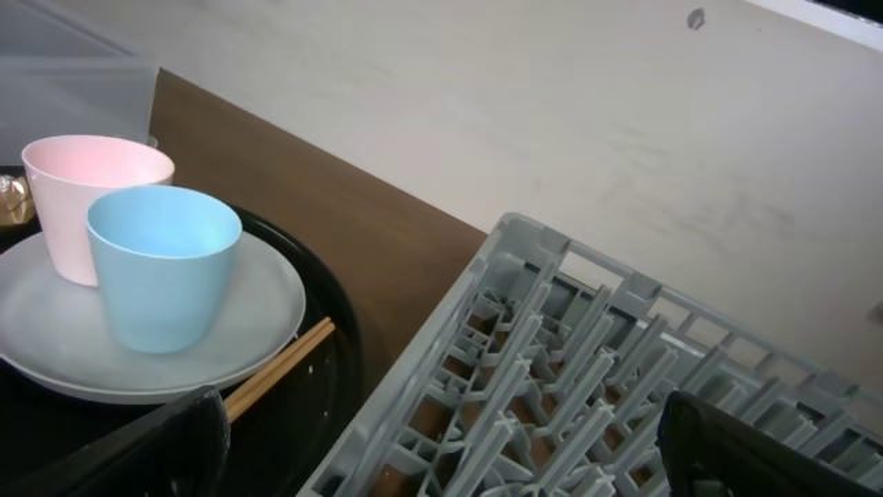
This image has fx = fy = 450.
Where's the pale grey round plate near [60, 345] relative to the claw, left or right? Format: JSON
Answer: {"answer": "left"}
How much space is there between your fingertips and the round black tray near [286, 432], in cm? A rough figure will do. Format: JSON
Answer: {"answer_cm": 21}
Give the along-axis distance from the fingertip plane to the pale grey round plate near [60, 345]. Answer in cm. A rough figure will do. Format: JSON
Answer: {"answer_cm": 14}
